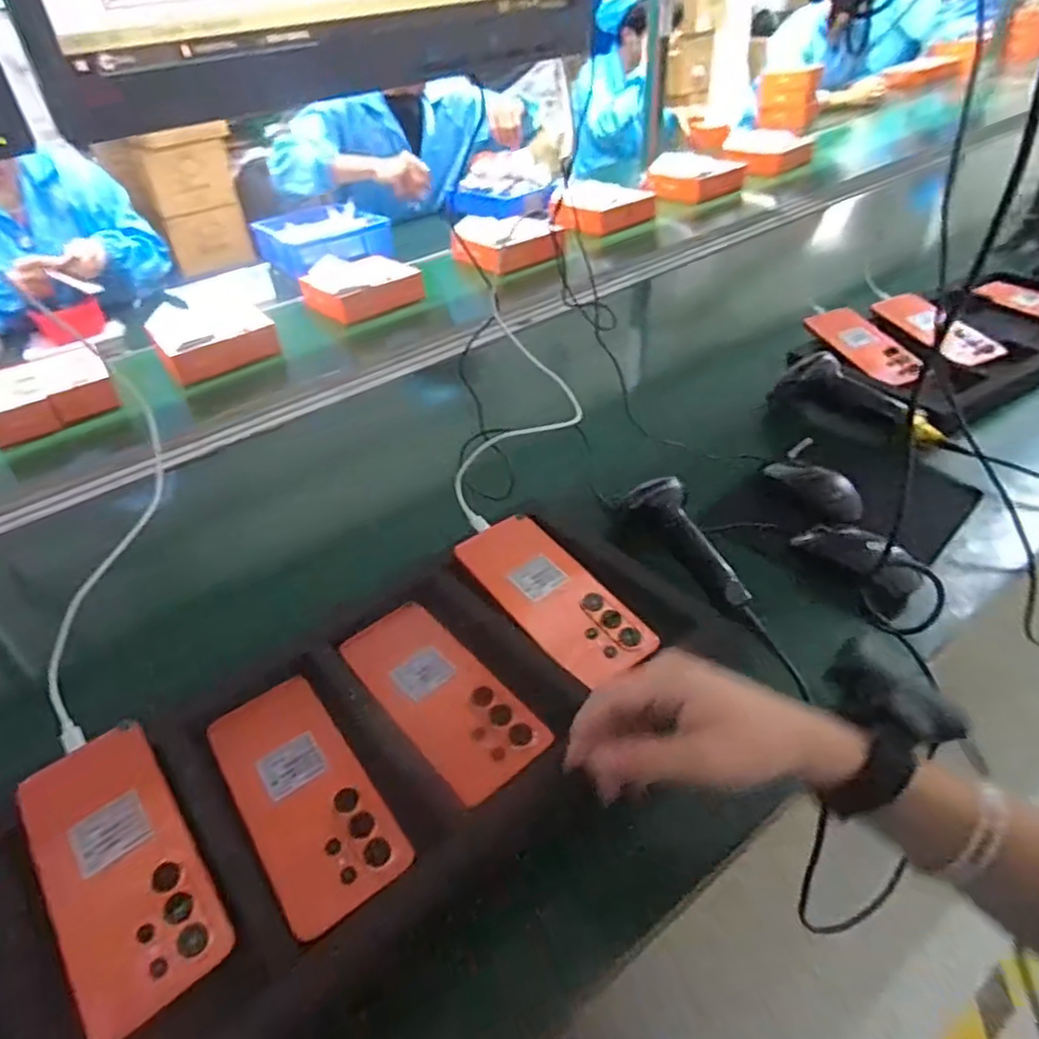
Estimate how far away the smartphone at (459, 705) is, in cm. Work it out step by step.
Opposite edges: (380, 618), (514, 777)
Real size across the view ≈ 15.0 cm
Size in the image = sqrt((514 - 380)^2 + (777 - 618)^2) = 208 px
Focal length ≈ 640 px
Distance = focal length * real size / size in the image = 640 * 15.0 / 208 = 46.2 cm
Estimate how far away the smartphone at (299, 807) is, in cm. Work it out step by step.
Opposite edges: (246, 701), (361, 905)
Real size across the view ≈ 15.2 cm
Size in the image = sqrt((361 - 246)^2 + (905 - 701)^2) = 234 px
Distance = focal length * real size / size in the image = 640 * 15.2 / 234 = 41.6 cm
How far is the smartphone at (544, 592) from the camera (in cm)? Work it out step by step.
Opposite edges: (481, 531), (628, 669)
Real size across the view ≈ 16.2 cm
Size in the image = sqrt((628 - 481)^2 + (669 - 531)^2) = 202 px
Distance = focal length * real size / size in the image = 640 * 16.2 / 202 = 51.3 cm
